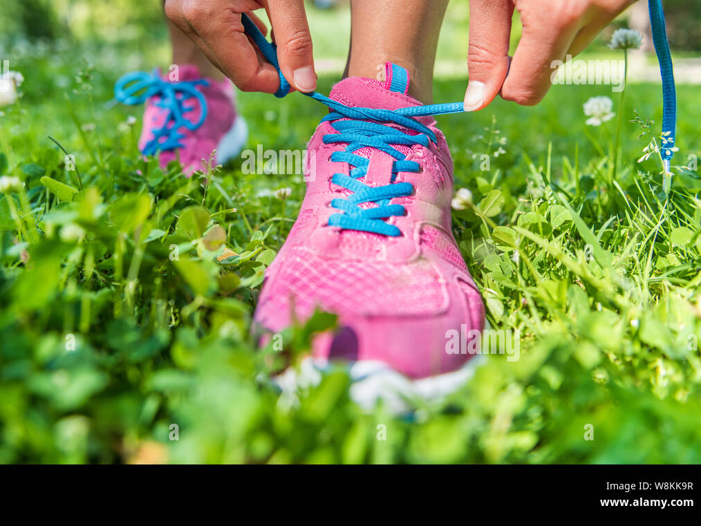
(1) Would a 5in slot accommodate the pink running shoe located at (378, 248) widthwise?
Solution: yes
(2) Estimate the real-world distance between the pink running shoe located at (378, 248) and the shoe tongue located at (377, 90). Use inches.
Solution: 4
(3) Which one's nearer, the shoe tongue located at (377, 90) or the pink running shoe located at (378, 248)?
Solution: pink running shoe
